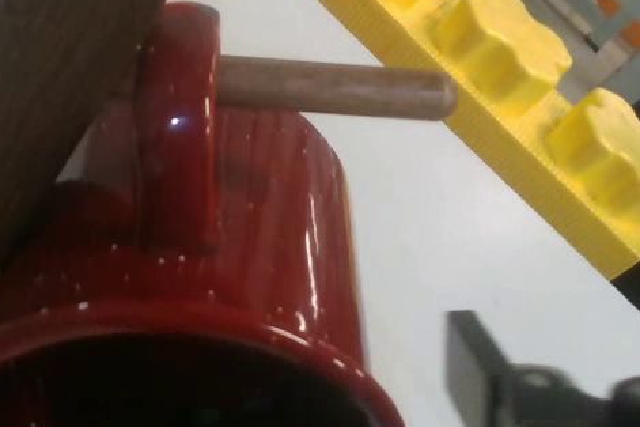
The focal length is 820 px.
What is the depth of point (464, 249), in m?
0.43
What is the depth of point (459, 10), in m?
0.76
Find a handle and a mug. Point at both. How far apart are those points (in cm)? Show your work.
Handle: at (175, 82), depth ≈ 14.1 cm
Mug: at (175, 299), depth ≈ 13.9 cm
Gap in the image plane ≈ 3.7 cm
Depth gap = 14.1 - 13.9 = 0.2 cm
Distance = sqrt(gap in the image plane^2 + depth gap^2) = sqrt(3.7^2 + 0.2^2) = 3.7 cm
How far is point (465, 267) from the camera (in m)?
0.42
